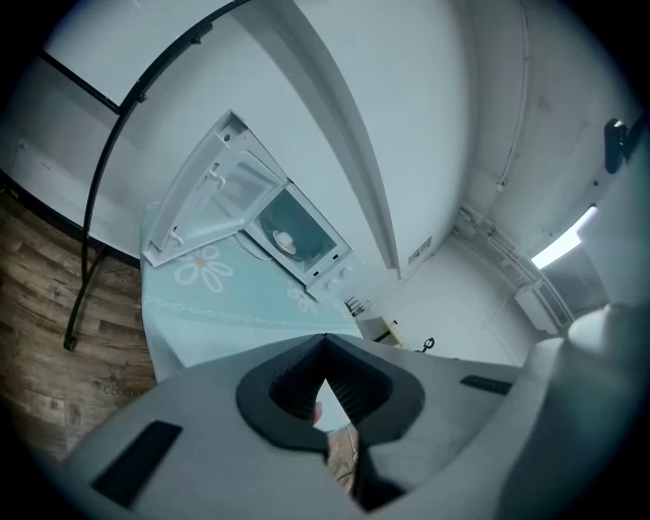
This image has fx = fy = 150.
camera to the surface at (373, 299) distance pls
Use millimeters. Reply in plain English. Roughly 3087 mm.
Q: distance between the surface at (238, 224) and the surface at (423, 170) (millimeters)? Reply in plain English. Best guess: 1410 mm.
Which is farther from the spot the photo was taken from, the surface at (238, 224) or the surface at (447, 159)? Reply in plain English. The farther one is the surface at (447, 159).
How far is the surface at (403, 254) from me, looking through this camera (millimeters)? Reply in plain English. Somewhere near 2085 mm.
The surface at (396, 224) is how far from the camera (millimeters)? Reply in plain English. I'd say 1424 mm.
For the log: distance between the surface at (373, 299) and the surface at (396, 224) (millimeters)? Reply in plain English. ~2061 mm
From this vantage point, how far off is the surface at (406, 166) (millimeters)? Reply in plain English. I'd say 938 mm.
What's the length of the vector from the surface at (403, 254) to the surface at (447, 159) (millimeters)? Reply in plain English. Just about 1336 mm.
